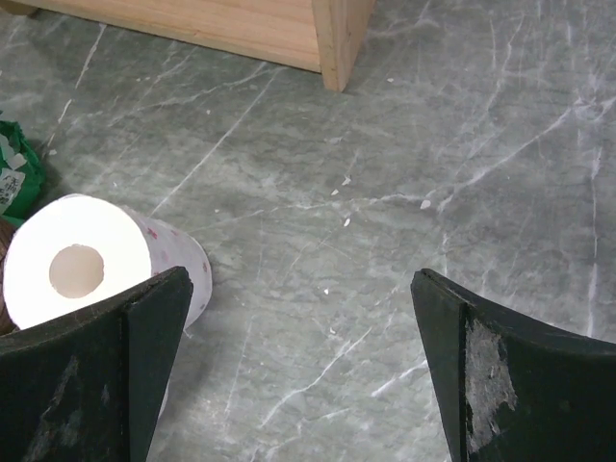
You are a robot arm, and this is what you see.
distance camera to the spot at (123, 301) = 4.0 inches
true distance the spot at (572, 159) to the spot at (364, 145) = 7.6 inches
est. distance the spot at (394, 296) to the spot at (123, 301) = 10.8 inches
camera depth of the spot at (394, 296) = 13.5 inches
